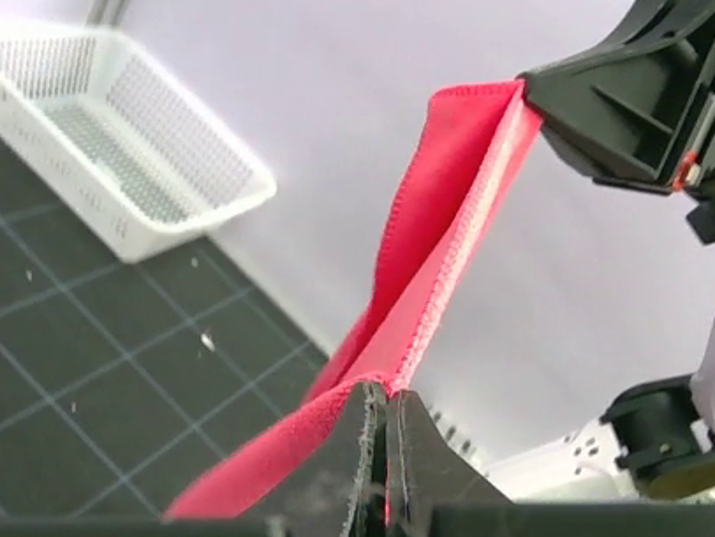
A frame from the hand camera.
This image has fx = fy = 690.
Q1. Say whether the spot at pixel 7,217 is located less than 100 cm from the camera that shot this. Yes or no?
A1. yes

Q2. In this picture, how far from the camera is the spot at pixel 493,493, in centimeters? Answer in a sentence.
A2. The distance between the lens and the spot at pixel 493,493 is 8.3 cm.

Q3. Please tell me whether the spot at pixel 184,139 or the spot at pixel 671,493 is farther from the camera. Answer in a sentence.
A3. Of the spot at pixel 184,139 and the spot at pixel 671,493, the more remote from the camera is the spot at pixel 184,139.

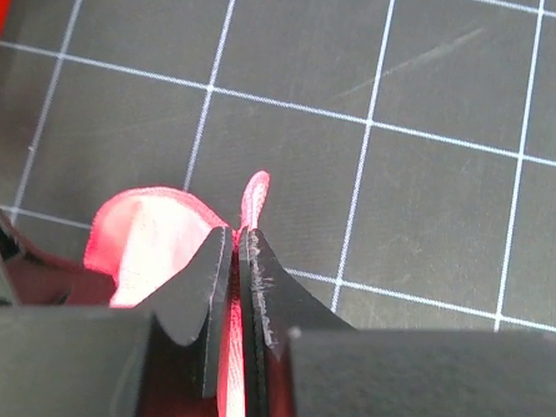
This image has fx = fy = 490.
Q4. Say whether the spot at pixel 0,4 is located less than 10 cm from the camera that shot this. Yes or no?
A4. no

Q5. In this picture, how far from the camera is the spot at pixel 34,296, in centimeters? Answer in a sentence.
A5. The distance between the lens and the spot at pixel 34,296 is 21.8 cm.

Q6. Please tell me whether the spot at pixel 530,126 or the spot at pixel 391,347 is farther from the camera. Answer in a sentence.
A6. Of the spot at pixel 530,126 and the spot at pixel 391,347, the more remote from the camera is the spot at pixel 530,126.

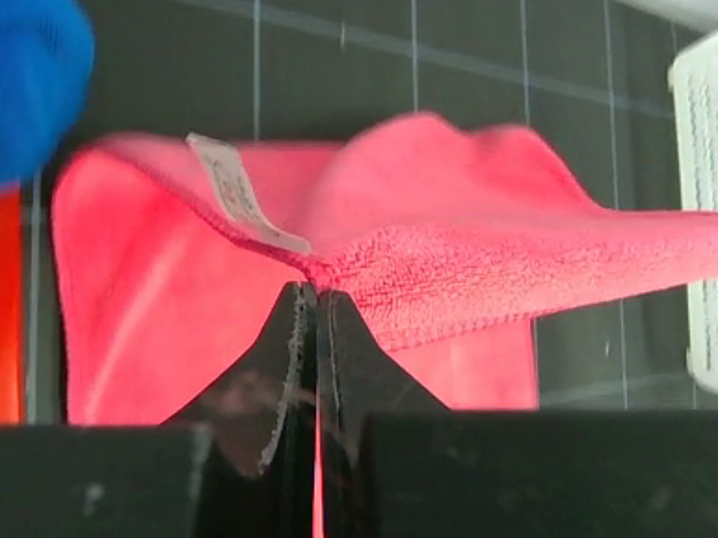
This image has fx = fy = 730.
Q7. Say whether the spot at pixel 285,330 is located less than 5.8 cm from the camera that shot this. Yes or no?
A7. no

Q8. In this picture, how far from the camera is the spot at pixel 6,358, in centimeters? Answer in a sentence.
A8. The distance between the lens and the spot at pixel 6,358 is 20.8 cm.

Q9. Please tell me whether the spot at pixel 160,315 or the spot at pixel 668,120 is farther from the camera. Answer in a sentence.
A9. Of the spot at pixel 160,315 and the spot at pixel 668,120, the more remote from the camera is the spot at pixel 668,120.

